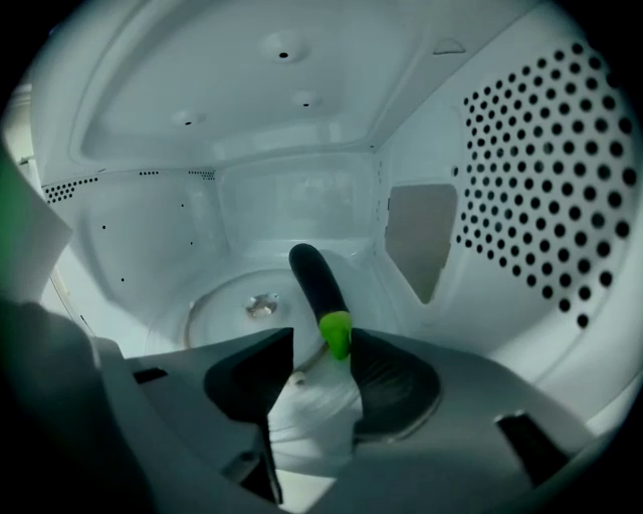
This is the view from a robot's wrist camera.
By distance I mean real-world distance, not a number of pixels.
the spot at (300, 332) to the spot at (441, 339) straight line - 10.3 centimeters
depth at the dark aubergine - 13.8 centimeters
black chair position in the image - not in view
